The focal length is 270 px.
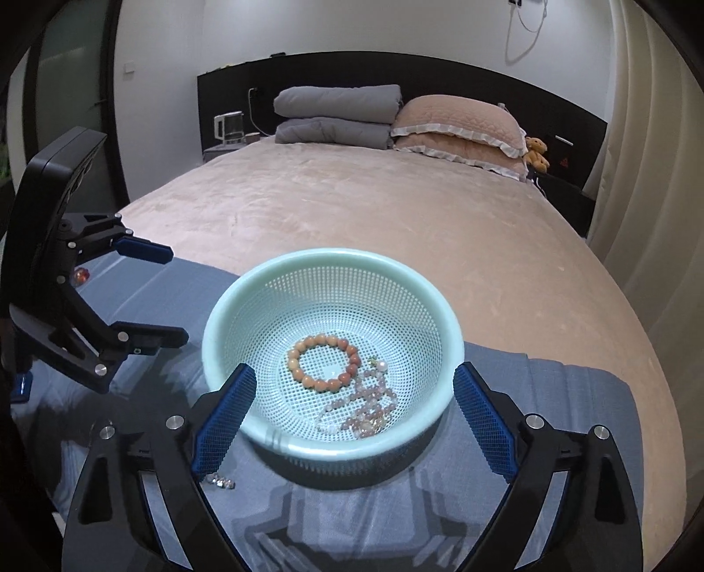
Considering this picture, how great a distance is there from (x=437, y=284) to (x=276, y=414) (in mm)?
267

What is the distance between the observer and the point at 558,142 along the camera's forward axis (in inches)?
42.13

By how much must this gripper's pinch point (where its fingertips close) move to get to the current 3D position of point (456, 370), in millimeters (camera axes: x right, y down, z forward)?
(46, -3, -19)

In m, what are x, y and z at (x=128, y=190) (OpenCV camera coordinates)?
(-1.513, -0.700, 1.274)

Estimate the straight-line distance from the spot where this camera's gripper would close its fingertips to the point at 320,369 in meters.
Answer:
0.138

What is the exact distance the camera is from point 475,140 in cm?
100.2

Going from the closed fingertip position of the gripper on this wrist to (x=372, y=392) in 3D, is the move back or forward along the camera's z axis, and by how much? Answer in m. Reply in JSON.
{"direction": "forward", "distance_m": 0.109}

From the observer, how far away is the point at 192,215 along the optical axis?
522 millimetres

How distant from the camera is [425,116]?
3.431ft

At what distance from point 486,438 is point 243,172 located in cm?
93.3

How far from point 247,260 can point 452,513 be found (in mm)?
404

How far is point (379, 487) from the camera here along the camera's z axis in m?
0.176

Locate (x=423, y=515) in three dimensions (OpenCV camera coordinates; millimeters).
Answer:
(58, 175, 154)

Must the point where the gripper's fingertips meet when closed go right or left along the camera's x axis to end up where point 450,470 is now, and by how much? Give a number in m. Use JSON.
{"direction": "right", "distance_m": 0.084}

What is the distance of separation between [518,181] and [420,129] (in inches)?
20.43

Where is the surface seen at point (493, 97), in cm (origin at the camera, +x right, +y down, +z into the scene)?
(82.1, -112.3, 108.5)

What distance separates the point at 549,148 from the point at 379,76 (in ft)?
3.615

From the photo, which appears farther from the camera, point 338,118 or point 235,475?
point 338,118

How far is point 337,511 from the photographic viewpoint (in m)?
0.159

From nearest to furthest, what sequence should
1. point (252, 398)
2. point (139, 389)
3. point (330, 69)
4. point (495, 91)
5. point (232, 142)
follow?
point (252, 398) → point (139, 389) → point (495, 91) → point (330, 69) → point (232, 142)

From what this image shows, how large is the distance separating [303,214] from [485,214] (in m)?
0.445

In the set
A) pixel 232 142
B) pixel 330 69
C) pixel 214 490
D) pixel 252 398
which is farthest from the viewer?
pixel 232 142

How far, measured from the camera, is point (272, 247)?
16.45 inches

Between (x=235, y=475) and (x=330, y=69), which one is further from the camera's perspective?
(x=330, y=69)

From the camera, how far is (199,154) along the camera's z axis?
5.957 feet

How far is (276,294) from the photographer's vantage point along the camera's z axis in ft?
0.890

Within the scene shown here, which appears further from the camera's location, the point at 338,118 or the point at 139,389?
the point at 338,118
